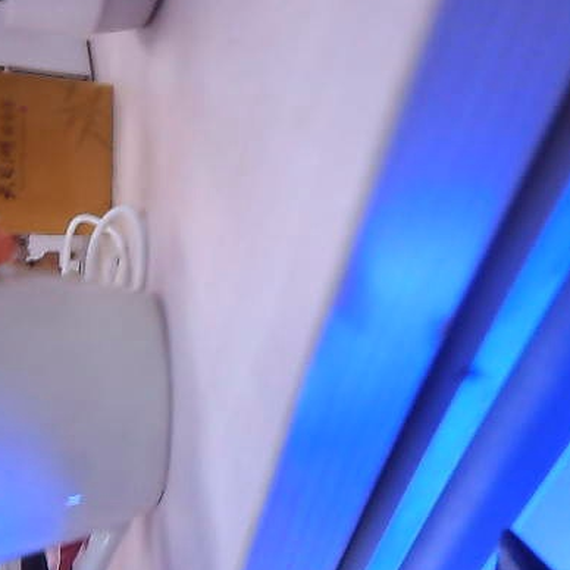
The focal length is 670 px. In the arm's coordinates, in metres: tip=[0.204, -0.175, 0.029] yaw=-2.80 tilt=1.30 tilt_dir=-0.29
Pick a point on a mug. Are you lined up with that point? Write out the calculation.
Mug: pixel (13, 422)
Where the gripper would land if it went straight down: (232, 539)
Error right in the image ≈ -0.107 m
Error up in the image ≈ 0.001 m
Image right, in the arm's axes = (cos(yaw), sin(yaw)) = (cos(-2.80), sin(-2.80)) = (-0.942, -0.335)
Image up, in the arm's axes = (-sin(yaw), cos(yaw)) = (0.335, -0.942)
Move = error right × image right + error up × image up = -0.107 × (-0.942, -0.335) + 0.001 × (0.335, -0.942) = (0.101, 0.035) m
Goal = tip + move = (0.204, -0.175) + (0.101, 0.035) = (0.305, -0.140) m
Length of the move = √(0.101² + 0.035²) = 0.107 m
Lined up (within 0.02 m)? 0.107 ≥ 0.02, so no
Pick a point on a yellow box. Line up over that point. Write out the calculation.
Yellow box: pixel (16, 143)
Where the gripper would land if it went straight down: (232, 539)
Error right in the image ≈ -0.281 m
Error up in the image ≈ 0.119 m
Image right, in the arm's axes = (cos(yaw), sin(yaw)) = (cos(-2.80), sin(-2.80)) = (-0.942, -0.335)
Image up, in the arm's axes = (-sin(yaw), cos(yaw)) = (0.335, -0.942)
Move = error right × image right + error up × image up = -0.281 × (-0.942, -0.335) + 0.119 × (0.335, -0.942) = (0.305, -0.018) m
Goal = tip + move = (0.204, -0.175) + (0.305, -0.018) = (0.509, -0.193) m
Length of the move = √(0.305² + (-0.018)²) = 0.306 m
Already lined up (within 0.02 m)? 0.306 ≥ 0.02, so no
